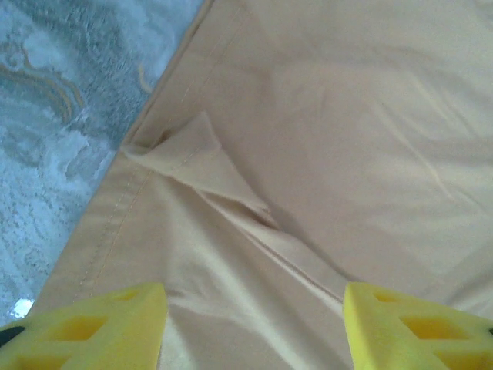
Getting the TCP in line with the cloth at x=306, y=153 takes 3.0 centimetres right and 1.3 centimetres up.
